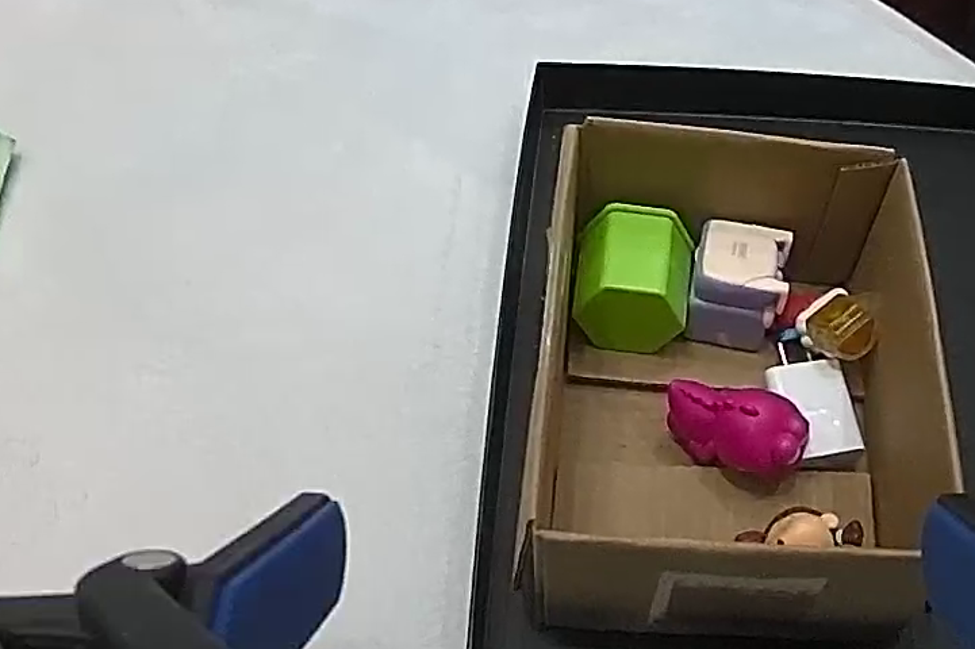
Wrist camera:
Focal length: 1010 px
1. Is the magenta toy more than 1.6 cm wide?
yes
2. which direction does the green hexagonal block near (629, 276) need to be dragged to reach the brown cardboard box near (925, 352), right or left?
right
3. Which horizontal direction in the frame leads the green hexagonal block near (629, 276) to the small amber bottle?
right
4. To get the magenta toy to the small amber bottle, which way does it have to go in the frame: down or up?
up
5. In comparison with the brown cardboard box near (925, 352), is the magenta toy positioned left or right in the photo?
left
